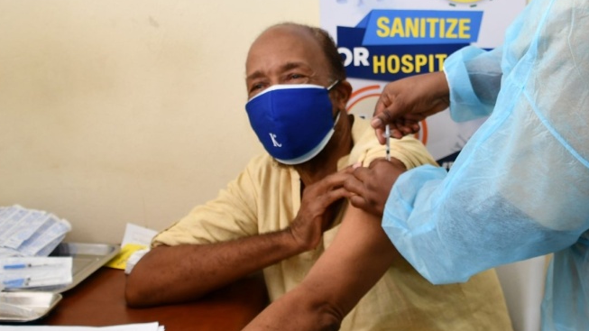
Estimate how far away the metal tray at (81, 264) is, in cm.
203.9
